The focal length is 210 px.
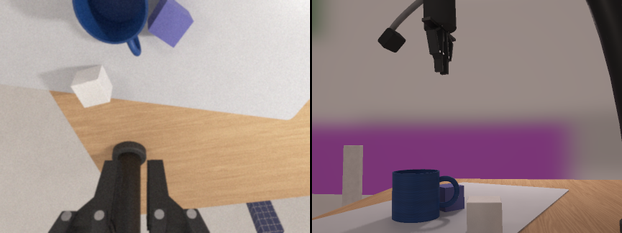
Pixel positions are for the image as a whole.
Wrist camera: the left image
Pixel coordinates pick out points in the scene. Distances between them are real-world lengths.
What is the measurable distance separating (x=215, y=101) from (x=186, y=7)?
0.20 metres

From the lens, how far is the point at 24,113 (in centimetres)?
149.8

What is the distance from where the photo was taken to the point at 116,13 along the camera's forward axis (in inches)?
12.37

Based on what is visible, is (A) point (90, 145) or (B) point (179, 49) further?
(A) point (90, 145)

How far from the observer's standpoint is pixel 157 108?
455 mm

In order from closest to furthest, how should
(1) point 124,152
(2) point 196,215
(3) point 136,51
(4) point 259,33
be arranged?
1. (2) point 196,215
2. (3) point 136,51
3. (4) point 259,33
4. (1) point 124,152

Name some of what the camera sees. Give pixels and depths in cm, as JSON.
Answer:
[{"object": "cube", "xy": [92, 86], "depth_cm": 34.8}, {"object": "mug", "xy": [113, 20], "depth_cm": 32.0}, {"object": "block", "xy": [169, 21], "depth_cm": 28.6}]

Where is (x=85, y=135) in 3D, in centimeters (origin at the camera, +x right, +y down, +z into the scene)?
(-17.0, 4.6, 50.5)

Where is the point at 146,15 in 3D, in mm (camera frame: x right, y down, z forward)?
(-10, -120, 246)

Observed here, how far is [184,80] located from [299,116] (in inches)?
12.04

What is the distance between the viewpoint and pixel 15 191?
87.94 inches

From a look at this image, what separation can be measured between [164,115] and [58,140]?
1.51m

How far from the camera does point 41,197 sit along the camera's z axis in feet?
7.70

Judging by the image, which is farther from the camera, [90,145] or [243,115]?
[90,145]

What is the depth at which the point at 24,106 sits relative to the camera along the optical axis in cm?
145.7

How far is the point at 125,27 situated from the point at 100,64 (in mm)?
100

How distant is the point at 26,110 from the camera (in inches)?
58.25

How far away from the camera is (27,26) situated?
326mm
